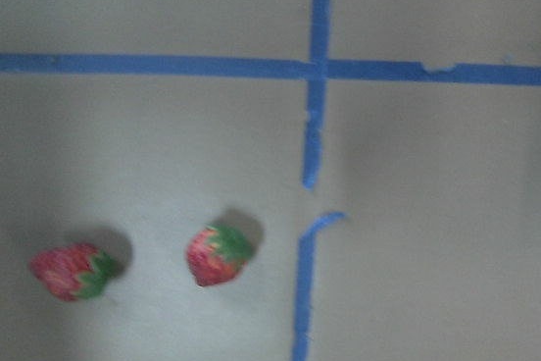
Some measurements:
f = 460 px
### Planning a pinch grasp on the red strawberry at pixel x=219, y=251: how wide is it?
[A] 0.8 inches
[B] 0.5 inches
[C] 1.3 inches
C

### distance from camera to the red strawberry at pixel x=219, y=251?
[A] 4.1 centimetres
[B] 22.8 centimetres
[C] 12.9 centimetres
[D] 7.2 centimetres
B

